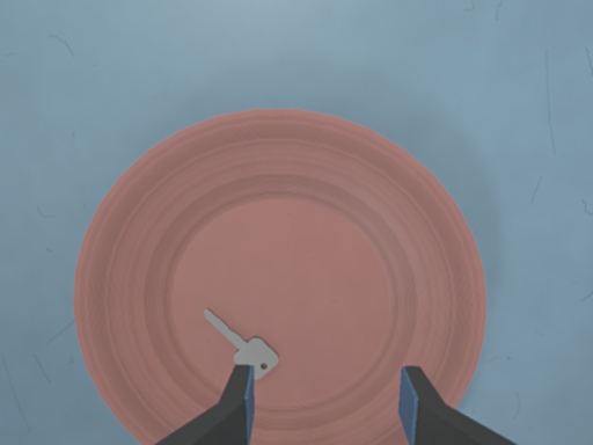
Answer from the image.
From where the picture was taken, the plate near 282,271 is about 0.235 metres away.
The spot at pixel 214,59 appears at a camera distance of 0.217 metres.
The key near 247,349 appears at a camera distance of 0.241 metres.
In this image, the depth of the spot at pixel 125,399 is roughly 0.235 metres.
From the lens, the spot at pixel 138,240 is about 0.223 metres away.
Of the spot at pixel 563,22 and the spot at pixel 53,442, the shallower in depth is the spot at pixel 563,22.
